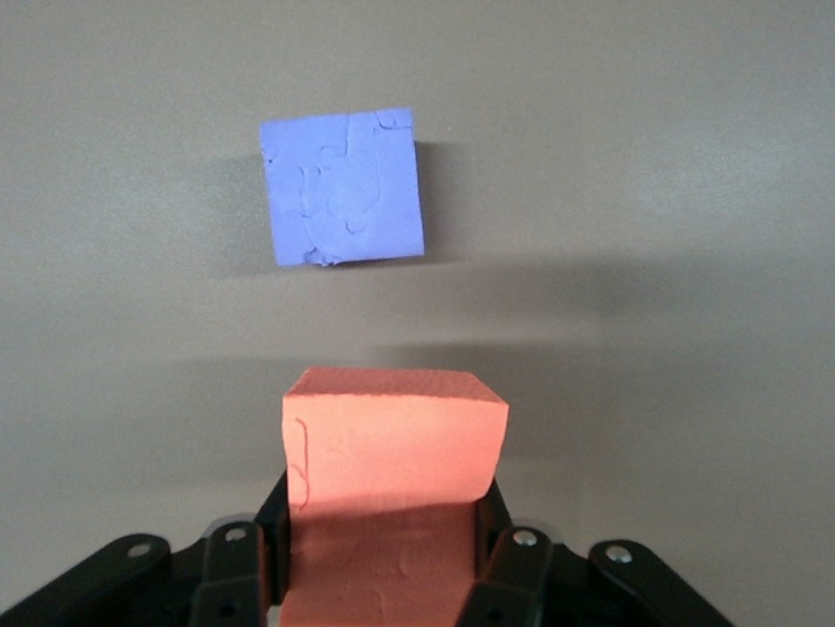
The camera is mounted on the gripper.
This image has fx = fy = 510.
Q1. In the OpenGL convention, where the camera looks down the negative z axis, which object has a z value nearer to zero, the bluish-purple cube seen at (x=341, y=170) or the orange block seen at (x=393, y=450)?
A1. the orange block

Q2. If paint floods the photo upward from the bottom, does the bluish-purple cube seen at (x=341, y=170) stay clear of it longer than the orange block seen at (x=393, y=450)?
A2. yes

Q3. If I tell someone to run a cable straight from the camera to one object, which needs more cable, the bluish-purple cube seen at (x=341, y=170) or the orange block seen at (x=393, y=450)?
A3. the bluish-purple cube

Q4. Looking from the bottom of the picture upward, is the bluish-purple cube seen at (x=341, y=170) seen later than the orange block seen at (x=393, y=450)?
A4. yes

